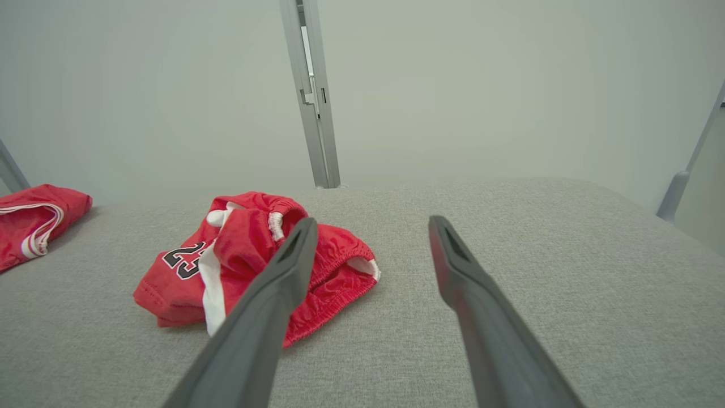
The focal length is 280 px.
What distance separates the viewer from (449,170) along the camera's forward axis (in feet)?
2.50

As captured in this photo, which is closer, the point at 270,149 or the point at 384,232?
the point at 384,232

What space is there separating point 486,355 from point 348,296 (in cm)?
18.9

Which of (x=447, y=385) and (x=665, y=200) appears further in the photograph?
(x=665, y=200)

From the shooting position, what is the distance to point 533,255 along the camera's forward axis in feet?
0.94

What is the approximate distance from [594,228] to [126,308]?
0.52 meters

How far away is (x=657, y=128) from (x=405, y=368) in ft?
3.00

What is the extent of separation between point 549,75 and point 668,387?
0.67m

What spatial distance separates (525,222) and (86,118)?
1.08 m

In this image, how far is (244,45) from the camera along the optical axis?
64.3 cm

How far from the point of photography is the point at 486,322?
0.07 m

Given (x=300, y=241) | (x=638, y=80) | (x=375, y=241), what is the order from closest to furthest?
(x=300, y=241), (x=375, y=241), (x=638, y=80)

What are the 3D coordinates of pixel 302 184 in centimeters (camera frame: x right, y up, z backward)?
(-17.2, 5.5, -80.1)

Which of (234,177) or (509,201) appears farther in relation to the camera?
(234,177)

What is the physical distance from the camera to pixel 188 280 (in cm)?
21.8

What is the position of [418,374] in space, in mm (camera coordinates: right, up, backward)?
(40, -121, -197)

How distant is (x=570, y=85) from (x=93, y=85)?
3.941 ft

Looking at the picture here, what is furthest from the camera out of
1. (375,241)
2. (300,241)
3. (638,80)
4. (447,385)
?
(638,80)

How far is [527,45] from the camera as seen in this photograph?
61.2cm

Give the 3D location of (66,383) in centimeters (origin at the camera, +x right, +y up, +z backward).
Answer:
(-23.5, -14.3, -20.6)

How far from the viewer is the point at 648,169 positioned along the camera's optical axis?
2.387 feet

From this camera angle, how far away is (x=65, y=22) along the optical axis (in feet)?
2.06

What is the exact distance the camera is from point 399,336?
0.725ft
